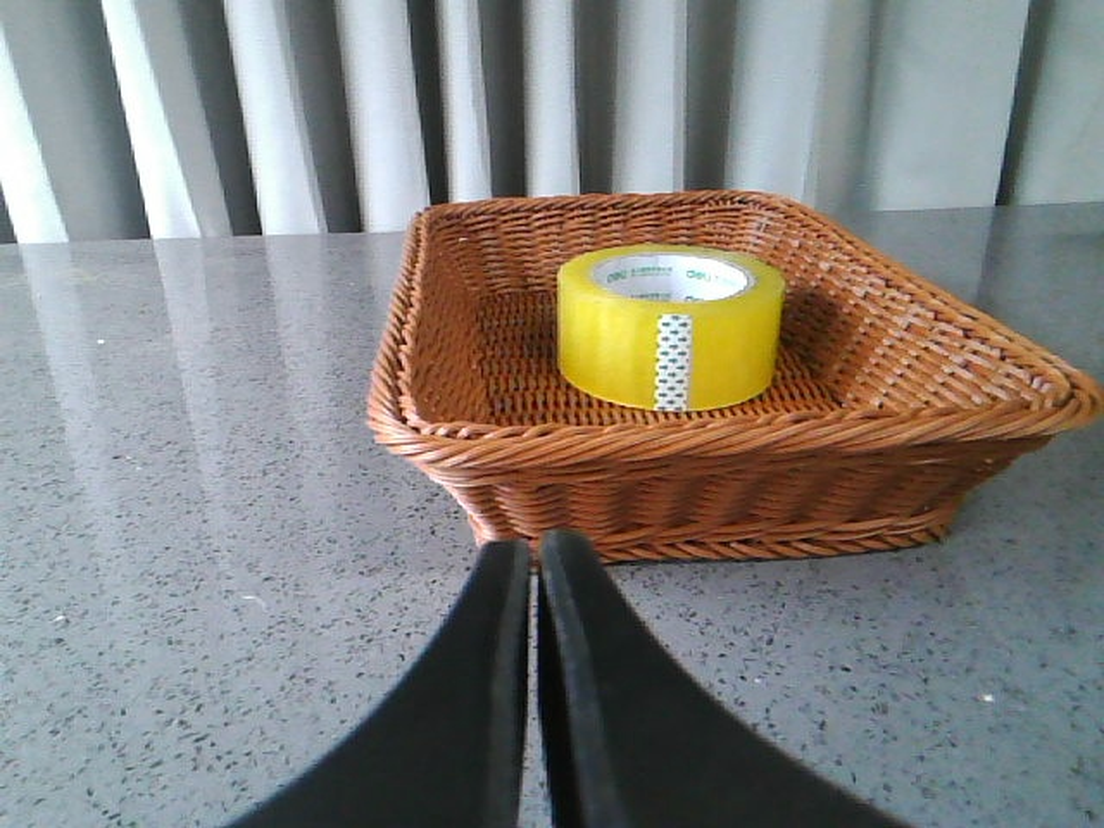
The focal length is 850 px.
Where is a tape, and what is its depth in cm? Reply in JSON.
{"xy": [668, 326], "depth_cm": 37.3}
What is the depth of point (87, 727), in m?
0.248
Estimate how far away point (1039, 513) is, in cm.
33.9
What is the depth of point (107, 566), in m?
0.316
